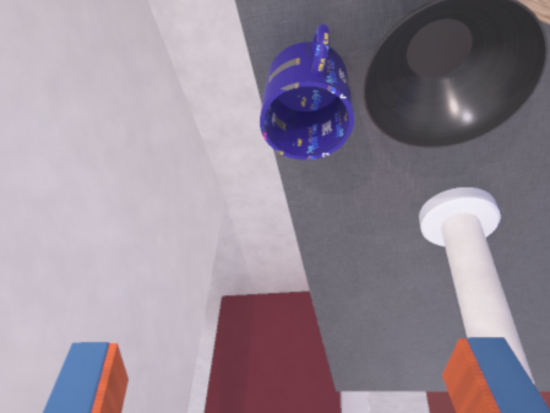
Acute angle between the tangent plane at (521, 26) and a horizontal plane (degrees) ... 55°
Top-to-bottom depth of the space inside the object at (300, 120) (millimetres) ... 70 millimetres
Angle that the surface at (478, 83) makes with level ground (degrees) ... 46°
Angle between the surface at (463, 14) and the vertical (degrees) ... 48°
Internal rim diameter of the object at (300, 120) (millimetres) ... 76 millimetres
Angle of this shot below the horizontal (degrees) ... 44°
